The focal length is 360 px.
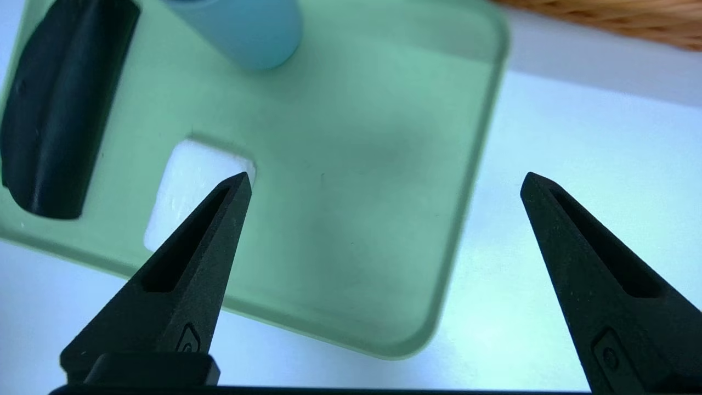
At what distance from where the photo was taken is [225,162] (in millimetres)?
252

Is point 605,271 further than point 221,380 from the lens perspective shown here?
No

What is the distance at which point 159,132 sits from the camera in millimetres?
286

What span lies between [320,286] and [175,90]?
0.639 feet

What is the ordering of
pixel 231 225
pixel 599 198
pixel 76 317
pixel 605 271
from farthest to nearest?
pixel 76 317, pixel 599 198, pixel 231 225, pixel 605 271

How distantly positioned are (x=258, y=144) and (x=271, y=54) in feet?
0.22

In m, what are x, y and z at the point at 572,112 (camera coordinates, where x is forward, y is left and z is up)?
(0.259, -0.160, 0.064)

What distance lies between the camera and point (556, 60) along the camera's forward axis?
0.26 metres

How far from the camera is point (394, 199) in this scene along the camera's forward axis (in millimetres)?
267

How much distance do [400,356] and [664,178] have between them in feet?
0.75

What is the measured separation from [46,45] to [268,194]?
194 mm

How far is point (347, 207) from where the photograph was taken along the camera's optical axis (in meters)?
0.27

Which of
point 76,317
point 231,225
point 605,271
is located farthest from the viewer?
point 76,317

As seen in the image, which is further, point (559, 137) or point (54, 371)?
point (54, 371)

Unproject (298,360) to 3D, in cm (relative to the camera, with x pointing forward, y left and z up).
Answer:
(27.0, 4.3, -12.3)

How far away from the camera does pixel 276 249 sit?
274 mm

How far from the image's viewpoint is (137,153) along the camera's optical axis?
287 millimetres

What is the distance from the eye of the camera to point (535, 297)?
0.26 m

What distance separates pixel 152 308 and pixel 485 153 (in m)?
0.24

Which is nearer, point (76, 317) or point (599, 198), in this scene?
point (599, 198)

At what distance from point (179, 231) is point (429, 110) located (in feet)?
0.71

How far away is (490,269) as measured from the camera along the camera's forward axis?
26.0 centimetres

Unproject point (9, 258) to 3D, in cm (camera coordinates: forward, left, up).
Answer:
(29.6, 28.9, -4.9)
